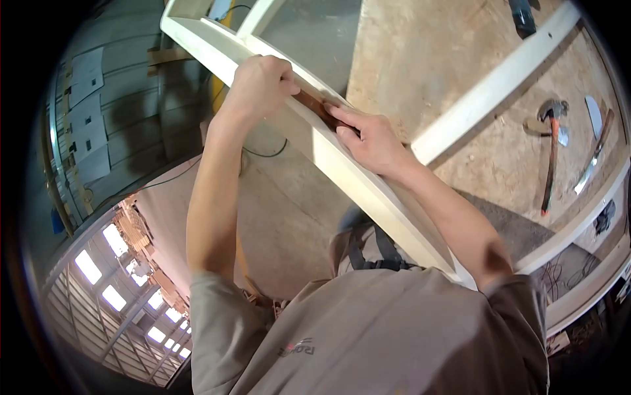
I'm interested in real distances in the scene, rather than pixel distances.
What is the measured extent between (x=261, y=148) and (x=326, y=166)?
1.40m

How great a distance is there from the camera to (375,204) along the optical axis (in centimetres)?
30.2

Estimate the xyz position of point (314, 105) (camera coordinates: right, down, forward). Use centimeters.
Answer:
(-3.3, -15.2, 29.2)

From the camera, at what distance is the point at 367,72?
0.32 meters

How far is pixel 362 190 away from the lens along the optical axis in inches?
11.72

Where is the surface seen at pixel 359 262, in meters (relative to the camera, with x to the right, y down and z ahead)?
(0.049, 0.127, 0.419)

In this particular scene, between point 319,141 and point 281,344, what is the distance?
288 millimetres

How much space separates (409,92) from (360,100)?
0.317ft

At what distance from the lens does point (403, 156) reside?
0.27m

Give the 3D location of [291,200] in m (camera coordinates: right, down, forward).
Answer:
(-0.387, -0.018, 1.749)

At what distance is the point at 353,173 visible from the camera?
0.29m

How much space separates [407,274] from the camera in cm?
28.2

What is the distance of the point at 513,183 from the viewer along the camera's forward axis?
31.6 centimetres

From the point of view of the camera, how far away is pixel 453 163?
0.35 meters

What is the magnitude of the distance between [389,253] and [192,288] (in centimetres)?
35.9

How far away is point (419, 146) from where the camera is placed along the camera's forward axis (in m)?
0.33
